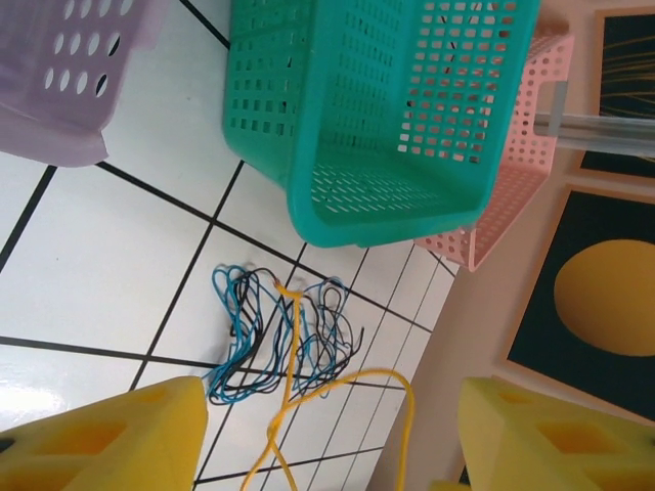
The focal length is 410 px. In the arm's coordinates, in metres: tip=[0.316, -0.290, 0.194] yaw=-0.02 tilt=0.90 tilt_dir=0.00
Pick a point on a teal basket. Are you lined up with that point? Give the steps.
Teal basket: at (372, 106)
Going straight down, the gripper lands at: (41, 218)
Error right in the image ≈ 0.272 m
Error up in the image ≈ 0.028 m
Image right, in the arm's axes = (cos(yaw), sin(yaw)) = (cos(-0.02), sin(-0.02)) = (1.000, -0.020)
Image up, in the arm's axes = (-sin(yaw), cos(yaw)) = (0.020, 1.000)
Move = error right · image right + error up · image up = 0.272 · (1.000, -0.020) + 0.028 · (0.020, 1.000) = (0.273, 0.023) m
Target = tip + move = (0.316, -0.290) + (0.273, 0.023) = (0.589, -0.267) m
Length of the move = √(0.273² + 0.023²) = 0.274 m
Lined up (within 0.02 m)? 0.274 ≥ 0.02, so no
